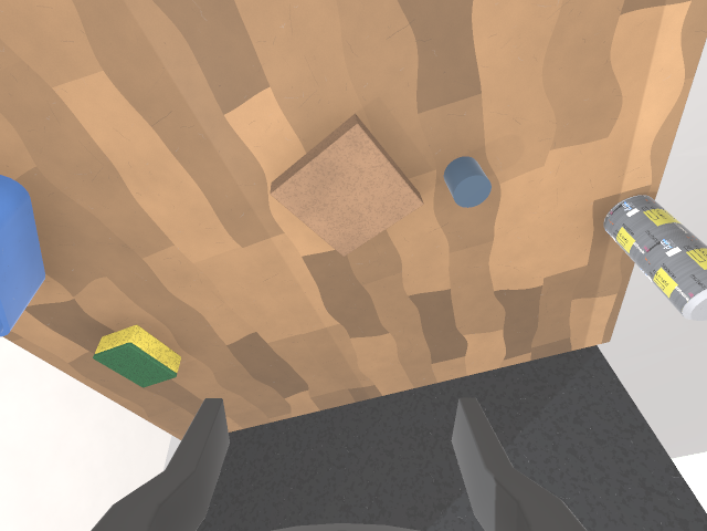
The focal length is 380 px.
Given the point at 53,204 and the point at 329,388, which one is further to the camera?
the point at 329,388

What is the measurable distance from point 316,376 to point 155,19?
0.495 metres

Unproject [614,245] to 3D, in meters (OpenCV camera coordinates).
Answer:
(0.317, -0.025, 0.463)

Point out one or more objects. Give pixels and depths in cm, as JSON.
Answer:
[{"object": "cylinder", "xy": [466, 181], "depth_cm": 33.8}, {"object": "can", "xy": [663, 252], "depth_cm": 36.0}, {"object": "sponge", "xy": [137, 356], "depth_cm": 47.2}, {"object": "box", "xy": [347, 188], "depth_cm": 34.6}]

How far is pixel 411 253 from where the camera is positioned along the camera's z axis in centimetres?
44.0

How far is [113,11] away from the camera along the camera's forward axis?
0.256 m

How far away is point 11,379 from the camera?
50.9 cm

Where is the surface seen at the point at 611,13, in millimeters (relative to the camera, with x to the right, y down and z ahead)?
(194, -189, 287)

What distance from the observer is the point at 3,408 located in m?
0.490

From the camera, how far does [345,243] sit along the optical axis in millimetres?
392

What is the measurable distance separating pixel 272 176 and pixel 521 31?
233 mm

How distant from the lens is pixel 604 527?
0.534 m

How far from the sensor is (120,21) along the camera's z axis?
0.855 ft

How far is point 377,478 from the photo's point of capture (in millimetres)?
662

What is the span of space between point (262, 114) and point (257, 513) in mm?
682

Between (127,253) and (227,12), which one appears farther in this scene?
(127,253)

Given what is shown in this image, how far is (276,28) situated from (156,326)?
1.250 ft

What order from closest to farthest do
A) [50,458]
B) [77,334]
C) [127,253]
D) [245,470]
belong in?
[127,253], [77,334], [50,458], [245,470]
